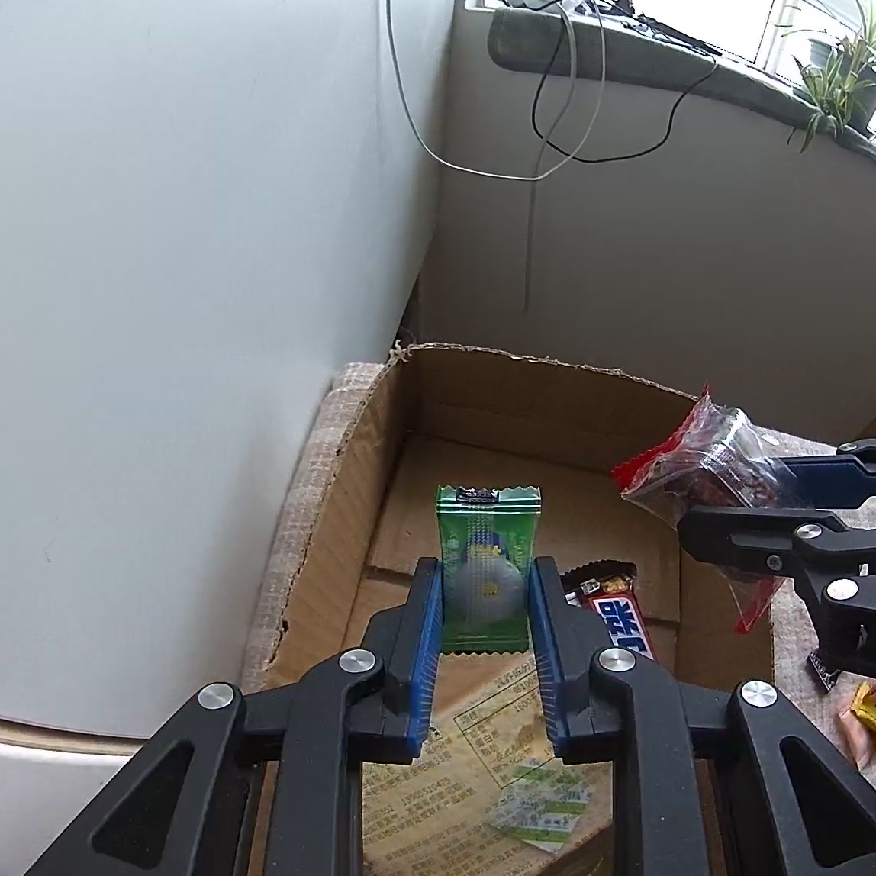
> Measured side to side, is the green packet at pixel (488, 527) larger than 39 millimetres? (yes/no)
no
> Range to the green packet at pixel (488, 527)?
114 millimetres
